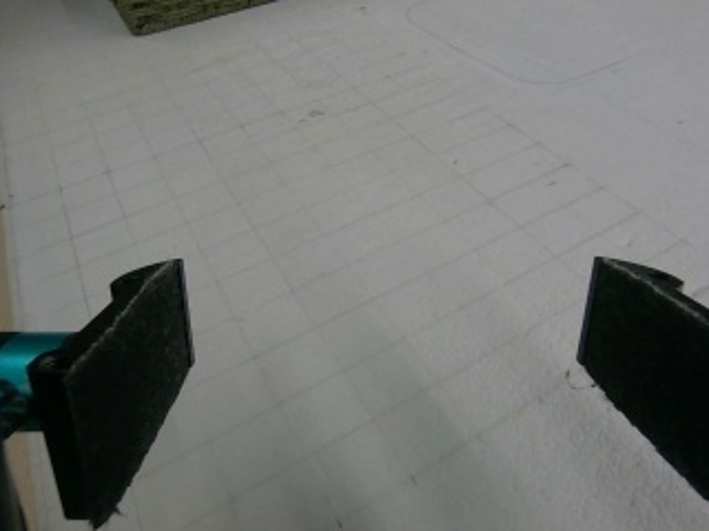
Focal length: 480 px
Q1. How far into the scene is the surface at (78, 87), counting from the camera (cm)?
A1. 29.6 cm.

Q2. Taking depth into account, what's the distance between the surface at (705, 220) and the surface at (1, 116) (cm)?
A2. 36.9 cm.

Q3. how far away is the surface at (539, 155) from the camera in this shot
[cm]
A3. 23.2 cm.

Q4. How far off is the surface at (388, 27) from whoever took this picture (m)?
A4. 0.335 m.

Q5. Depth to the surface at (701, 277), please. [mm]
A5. 182 mm.

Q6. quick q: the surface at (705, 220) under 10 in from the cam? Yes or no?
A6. Yes.

